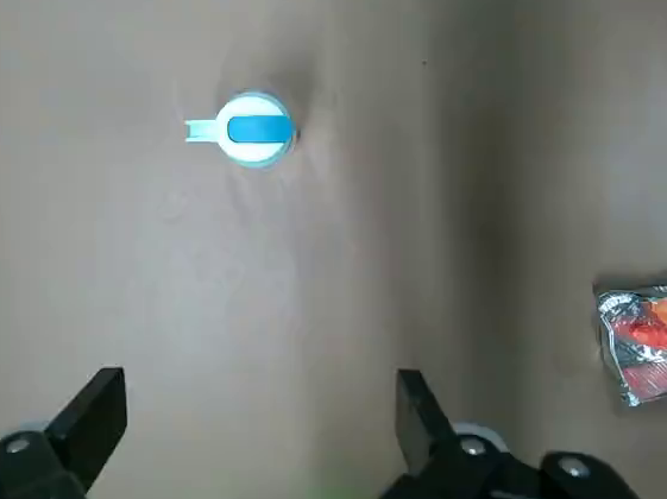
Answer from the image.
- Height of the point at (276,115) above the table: 18 centimeters
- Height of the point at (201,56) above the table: 0 centimeters
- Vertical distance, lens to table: 58 centimeters
